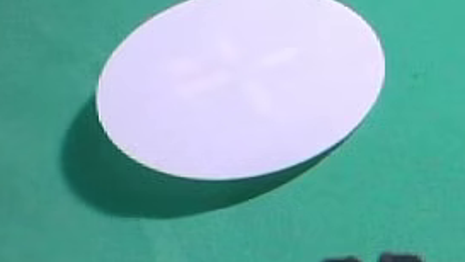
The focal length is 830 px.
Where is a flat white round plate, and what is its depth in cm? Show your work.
Location: (241, 80)
Edges: (97, 83), (384, 83)
Span in pixels = 384 - 97 = 287 px
Physical span ≈ 12.0 cm
Depth = focal length × physical span / span in pixels = 830 × 12.0 / 287 = 34.7 cm
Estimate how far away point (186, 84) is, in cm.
34.5
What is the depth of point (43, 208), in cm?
32.0
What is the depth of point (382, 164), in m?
0.30
